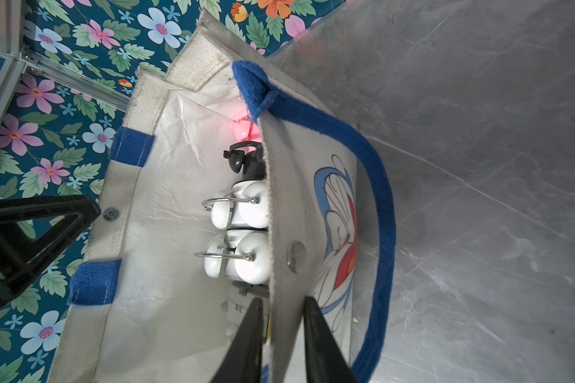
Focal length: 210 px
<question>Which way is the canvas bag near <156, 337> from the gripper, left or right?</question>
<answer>Confirmed: left.</answer>
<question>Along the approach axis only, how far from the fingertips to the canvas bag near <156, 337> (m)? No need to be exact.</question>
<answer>That'd be 0.08 metres.</answer>
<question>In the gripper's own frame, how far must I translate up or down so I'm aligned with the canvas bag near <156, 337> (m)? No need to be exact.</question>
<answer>It's 0.15 metres down.</answer>
